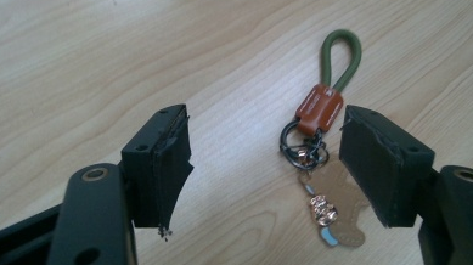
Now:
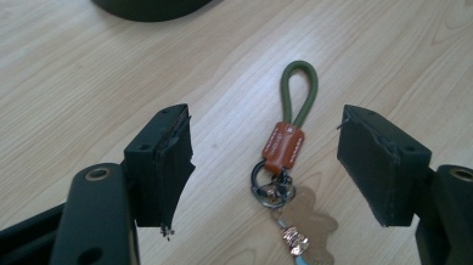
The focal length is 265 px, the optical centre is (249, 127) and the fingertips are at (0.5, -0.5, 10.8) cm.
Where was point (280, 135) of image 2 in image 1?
[318, 96]
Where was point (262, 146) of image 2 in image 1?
[296, 106]
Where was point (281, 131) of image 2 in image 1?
[319, 93]
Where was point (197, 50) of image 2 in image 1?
[238, 6]
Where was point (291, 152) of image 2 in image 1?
[327, 116]
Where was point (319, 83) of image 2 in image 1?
[362, 55]
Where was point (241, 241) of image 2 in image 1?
[262, 201]
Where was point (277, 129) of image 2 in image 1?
[315, 91]
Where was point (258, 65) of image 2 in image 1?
[301, 28]
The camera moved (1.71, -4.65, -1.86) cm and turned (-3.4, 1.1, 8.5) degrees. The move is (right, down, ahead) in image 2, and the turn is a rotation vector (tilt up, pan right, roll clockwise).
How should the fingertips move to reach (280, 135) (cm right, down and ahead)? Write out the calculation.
Match in image 1: (318, 96)
Lens distortion: small
With the camera's turn undone = (318, 96) rotated by (3.4, -1.1, -8.5) degrees = (307, 71)
Shift in y = 71 - 135 = -64 px
Pixels from centre = 71 - 127 = -56 px
Depth = (focal length * move down - pixels from centre * move ahead) / shift = (265 * (-4.65) - (-56) * (-1.86)) / (-64) = (-1232.25 - 104.16) / (-64) = -1336.41 / (-64) = 20.9 cm
Right of the camera = (x - centre x) * depth / focal length = (280 - 249) * 20.9 / 265 = 2.4 cm
Down from the camera = (y - centre y) * depth / focal length = (135 - 127) * 20.9 / 265 = 0.6 cm
From the fingertips = (right, down, depth) - fingertips = (2.4, 0.6, 20.9) - (0.5, -0.5, 10.8) = (1.9, 1.1, 10.1) cm
Between the fingers? no
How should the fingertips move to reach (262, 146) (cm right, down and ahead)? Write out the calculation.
Match in image 1: (296, 106)
Lens distortion: small
With the camera's turn undone = (296, 106) rotated by (3.4, -1.1, -8.5) degrees = (286, 84)
Shift in y = 84 - 146 = -62 px
Pixels from centre = 84 - 127 = -43 px
Depth = (focal length * move down - pixels from centre * move ahead) / shift = (265 * (-4.65) - (-43) * (-1.86)) / (-62) = (-1232.25 - 79.98) / (-62) = -1312.23 / (-62) = 21.2 cm
Right of the camera = (x - centre x) * depth / focal length = (262 - 249) * 21.2 / 265 = 1.0 cm
Down from the camera = (y - centre y) * depth / focal length = (146 - 127) * 21.2 / 265 = 1.5 cm
From the fingertips = (right, down, depth) - fingertips = (1.0, 1.5, 21.2) - (0.5, -0.5, 10.8) = (0.5, 2.0, 10.4) cm
Between the fingers? no
